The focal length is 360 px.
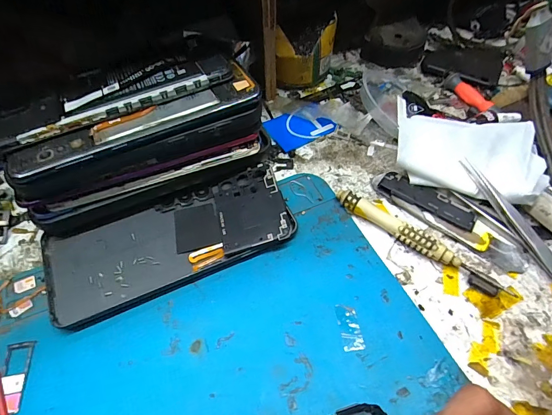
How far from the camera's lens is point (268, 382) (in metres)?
0.198

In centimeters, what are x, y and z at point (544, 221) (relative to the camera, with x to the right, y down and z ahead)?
(18.9, 1.0, 25.1)

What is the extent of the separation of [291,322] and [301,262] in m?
0.041

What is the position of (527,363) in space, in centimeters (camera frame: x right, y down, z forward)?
(14.2, 8.8, 20.2)

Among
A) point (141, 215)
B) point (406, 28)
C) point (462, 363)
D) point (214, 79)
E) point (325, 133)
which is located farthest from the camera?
point (406, 28)

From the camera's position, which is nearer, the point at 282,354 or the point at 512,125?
the point at 282,354

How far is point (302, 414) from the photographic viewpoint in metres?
0.188

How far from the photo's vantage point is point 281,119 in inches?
12.74

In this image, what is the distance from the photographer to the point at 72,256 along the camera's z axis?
237mm

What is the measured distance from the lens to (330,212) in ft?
0.873

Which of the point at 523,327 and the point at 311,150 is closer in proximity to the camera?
the point at 523,327

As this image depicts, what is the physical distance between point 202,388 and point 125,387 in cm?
4.3

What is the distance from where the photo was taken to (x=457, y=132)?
0.899 feet

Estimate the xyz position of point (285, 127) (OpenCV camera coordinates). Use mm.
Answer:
(8, -71, 317)

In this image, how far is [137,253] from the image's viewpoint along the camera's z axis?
0.788ft

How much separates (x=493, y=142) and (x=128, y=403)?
0.293 meters

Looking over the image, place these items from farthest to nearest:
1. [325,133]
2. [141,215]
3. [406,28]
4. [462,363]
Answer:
[406,28]
[325,133]
[141,215]
[462,363]

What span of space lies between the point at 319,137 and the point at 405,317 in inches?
6.47

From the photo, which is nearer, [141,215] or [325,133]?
[141,215]

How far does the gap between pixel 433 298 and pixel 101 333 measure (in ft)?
0.676

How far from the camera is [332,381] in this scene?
197 millimetres

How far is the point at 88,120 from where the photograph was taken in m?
0.217

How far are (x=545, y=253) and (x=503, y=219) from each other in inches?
1.26
